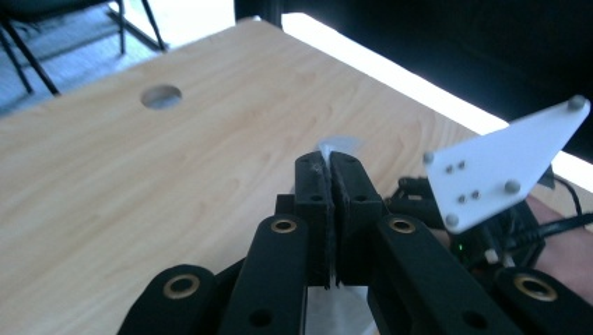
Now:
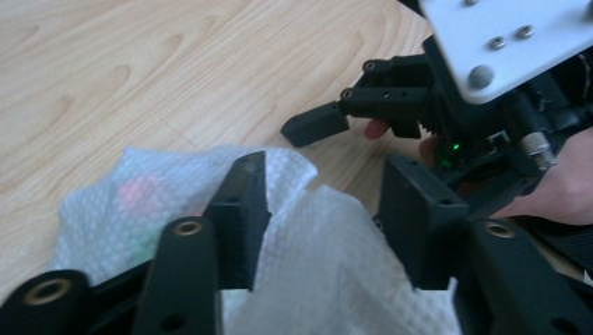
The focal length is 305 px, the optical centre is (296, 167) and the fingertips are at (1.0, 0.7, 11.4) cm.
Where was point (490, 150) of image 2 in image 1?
[479, 253]
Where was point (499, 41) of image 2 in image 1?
[463, 198]
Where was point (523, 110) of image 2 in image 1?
[485, 235]
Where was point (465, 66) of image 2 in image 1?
[444, 211]
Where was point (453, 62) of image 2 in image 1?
[439, 207]
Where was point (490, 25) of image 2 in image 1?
[459, 187]
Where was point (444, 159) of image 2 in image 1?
[455, 254]
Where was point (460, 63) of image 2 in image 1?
[443, 209]
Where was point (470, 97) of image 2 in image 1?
[449, 230]
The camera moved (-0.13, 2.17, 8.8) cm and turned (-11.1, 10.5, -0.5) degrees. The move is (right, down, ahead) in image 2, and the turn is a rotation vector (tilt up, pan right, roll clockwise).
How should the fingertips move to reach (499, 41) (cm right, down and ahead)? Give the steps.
Match in image 1: (463, 198)
Lens distortion: small
Without the rotation = (463, 198) rotated by (11.1, -10.5, 0.5) degrees = (396, 140)
Shift in x = 396 - 499 = -103 px
Pixels from centre = 396 - 296 = 100 px
Depth = (focal length · move right - pixels from centre · move ahead) / shift = (305 · (-0.13) - 100 · 8.8) / (-103) = (-39.65 - 880) / (-103) = -919.65 / (-103) = 8.9 cm
Right of the camera = (x - centre x) · depth / focal length = (499 - 296) · 8.9 / 305 = 5.9 cm
Down from the camera = (y - centre y) · depth / focal length = (41 - 167) · 8.9 / 305 = -3.7 cm
Offset = (right, down, depth) - fingertips = (5.9, -3.7, 8.9) - (1.0, 0.7, 11.4) = (4.9, -4.4, -2.5) cm
Would closing now pinch that exact spot? no
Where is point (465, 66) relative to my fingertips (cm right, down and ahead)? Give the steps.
Match in image 1: (444, 211)
Lens distortion: small
Without the rotation = (444, 211) rotated by (11.1, -10.5, 0.5) degrees = (379, 151)
Shift in x = 379 - 465 = -86 px
Pixels from centre = 379 - 296 = 83 px
Depth = (focal length · move right - pixels from centre · move ahead) / shift = (305 · (-0.13) - 83 · 8.8) / (-86) = (-39.65 - 730.4) / (-86) = -770.05 / (-86) = 9.0 cm
Right of the camera = (x - centre x) · depth / focal length = (465 - 296) · 9.0 / 305 = 5.0 cm
Down from the camera = (y - centre y) · depth / focal length = (66 - 167) · 9.0 / 305 = -3.0 cm
Offset = (right, down, depth) - fingertips = (5.0, -3.0, 9.0) - (1.0, 0.7, 11.4) = (4.0, -3.7, -2.4) cm
Would closing now pinch that exact spot? no
